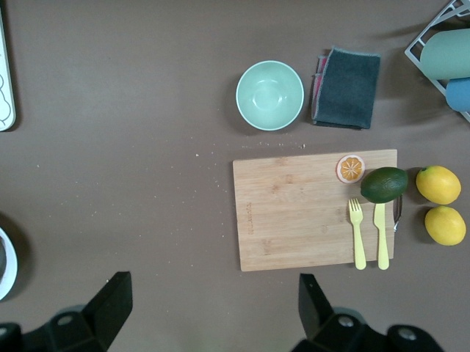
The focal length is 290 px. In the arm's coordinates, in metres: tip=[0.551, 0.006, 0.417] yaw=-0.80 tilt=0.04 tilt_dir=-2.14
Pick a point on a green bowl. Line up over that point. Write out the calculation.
Green bowl: at (269, 88)
Going straight down, the gripper lands at: (227, 174)
Gap right in the image ≈ 0.082 m
Gap up in the image ≈ 0.165 m
Image right, in the arm's axes = (cos(yaw), sin(yaw)) = (cos(-0.80), sin(-0.80)) = (0.697, -0.717)
Image up, in the arm's axes = (-sin(yaw), cos(yaw)) = (0.717, 0.697)
Move = gap right × image right + gap up × image up = 0.082 × (0.697, -0.717) + 0.165 × (0.717, 0.697) = (0.175, 0.056) m
Goal = tip + move = (0.551, 0.006) + (0.175, 0.056) = (0.726, 0.062) m
Distance to move = √(0.175² + 0.056²) = 0.184 m
Lined up before the move (within 0.02 m)? 0.184 ≥ 0.02, so no
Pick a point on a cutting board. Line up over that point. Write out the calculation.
Cutting board: at (292, 213)
Going straight down, the gripper lands at: (227, 174)
Gap right in the image ≈ 0.131 m
Gap up in the image ≈ -0.080 m
Image right, in the arm's axes = (cos(yaw), sin(yaw)) = (cos(-0.80), sin(-0.80)) = (0.697, -0.717)
Image up, in the arm's axes = (-sin(yaw), cos(yaw)) = (0.717, 0.697)
Move = gap right × image right + gap up × image up = 0.131 × (0.697, -0.717) + (-0.080) × (0.717, 0.697) = (0.034, -0.150) m
Goal = tip + move = (0.551, 0.006) + (0.034, -0.150) = (0.585, -0.144) m
Distance to move = √(0.034² + (-0.150)²) = 0.154 m
Lined up before the move (within 0.02 m)? 0.154 ≥ 0.02, so no
